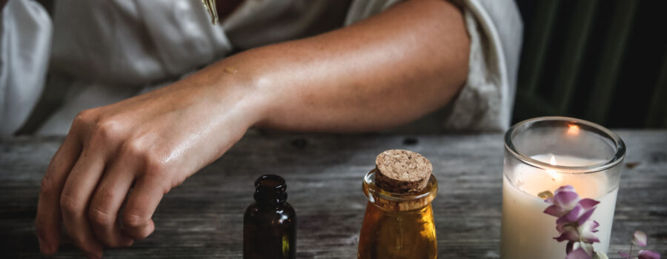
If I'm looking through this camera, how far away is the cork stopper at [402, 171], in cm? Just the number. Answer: 39.1
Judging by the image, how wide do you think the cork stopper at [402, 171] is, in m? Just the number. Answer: 0.028
